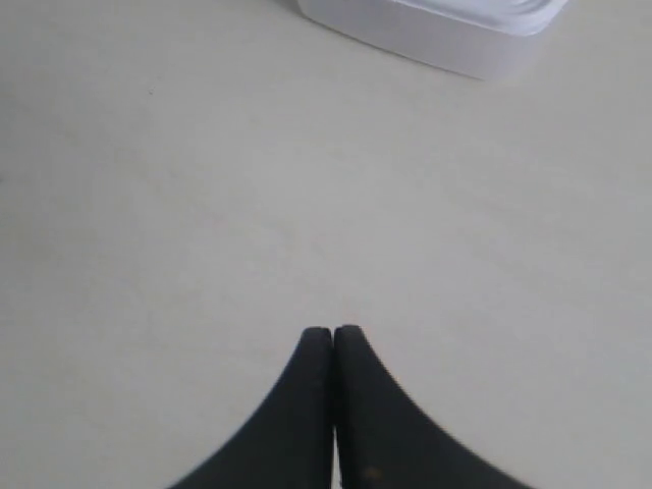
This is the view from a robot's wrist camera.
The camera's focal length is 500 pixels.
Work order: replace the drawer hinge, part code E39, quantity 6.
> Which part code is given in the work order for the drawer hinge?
The part code is E39.
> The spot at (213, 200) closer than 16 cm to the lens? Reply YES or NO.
NO.
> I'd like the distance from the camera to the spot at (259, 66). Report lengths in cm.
37.6 cm.
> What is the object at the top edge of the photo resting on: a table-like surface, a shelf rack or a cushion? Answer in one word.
Surface
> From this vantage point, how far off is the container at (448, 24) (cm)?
29.0 cm.
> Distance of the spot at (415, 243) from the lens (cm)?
30.5 cm.
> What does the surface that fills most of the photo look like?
A plain, pale, smooth surface
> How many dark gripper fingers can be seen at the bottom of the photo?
There are two dark gripper fingers.
